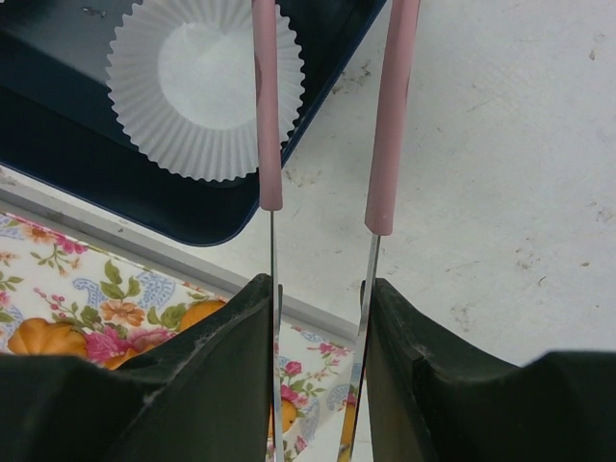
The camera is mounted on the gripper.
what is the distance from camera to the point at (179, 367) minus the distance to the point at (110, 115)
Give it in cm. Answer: -12.7 centimetres.
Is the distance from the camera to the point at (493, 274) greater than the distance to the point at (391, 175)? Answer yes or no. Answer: Yes.
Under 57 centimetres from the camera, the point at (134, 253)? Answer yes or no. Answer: Yes.
